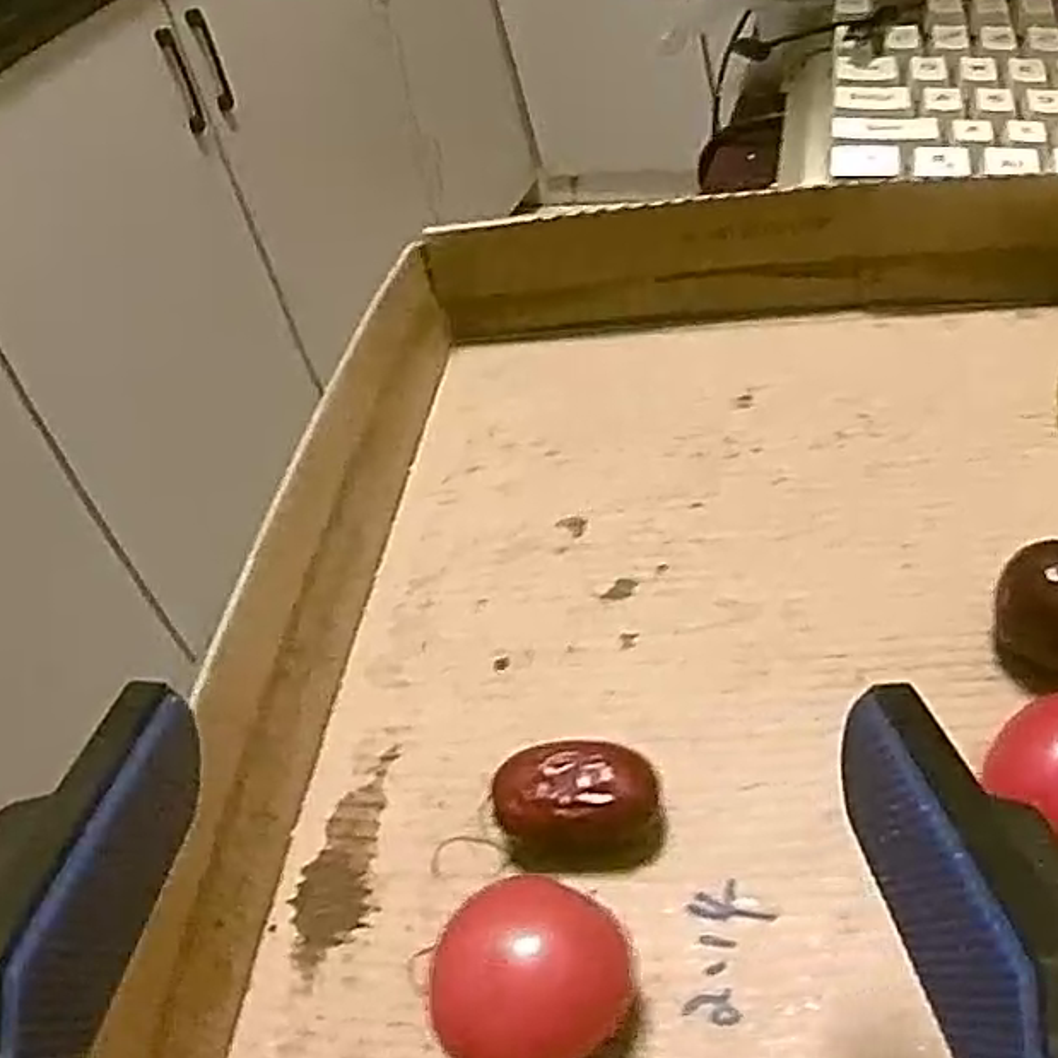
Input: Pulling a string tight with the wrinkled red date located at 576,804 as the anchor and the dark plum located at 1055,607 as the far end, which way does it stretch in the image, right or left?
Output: right
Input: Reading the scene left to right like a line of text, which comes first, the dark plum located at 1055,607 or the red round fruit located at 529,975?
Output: the red round fruit
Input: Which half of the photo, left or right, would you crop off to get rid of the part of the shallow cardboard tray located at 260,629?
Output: left
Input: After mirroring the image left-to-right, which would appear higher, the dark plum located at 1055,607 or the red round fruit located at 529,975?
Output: the dark plum
